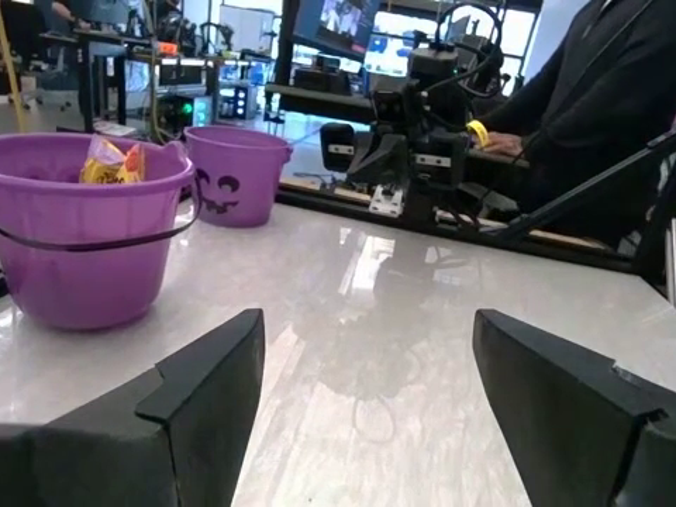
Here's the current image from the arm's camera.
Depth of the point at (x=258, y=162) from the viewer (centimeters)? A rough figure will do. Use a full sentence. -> Along the camera's viewing axis, the point at (x=258, y=162) is 61 cm out.
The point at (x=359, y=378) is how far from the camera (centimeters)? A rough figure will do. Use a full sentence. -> Along the camera's viewing axis, the point at (x=359, y=378) is 37 cm out.
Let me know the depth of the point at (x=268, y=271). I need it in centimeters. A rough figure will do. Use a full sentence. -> In this image, the depth of the point at (x=268, y=271) is roughly 52 cm.
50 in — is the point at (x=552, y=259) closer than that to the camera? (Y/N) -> Y.
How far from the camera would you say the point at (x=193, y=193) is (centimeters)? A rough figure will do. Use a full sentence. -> From the viewpoint of this photo, the point at (x=193, y=193) is 63 cm away.
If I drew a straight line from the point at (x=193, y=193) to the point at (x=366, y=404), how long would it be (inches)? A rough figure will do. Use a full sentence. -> Taking depth into account, the point at (x=193, y=193) and the point at (x=366, y=404) are 16 in apart.
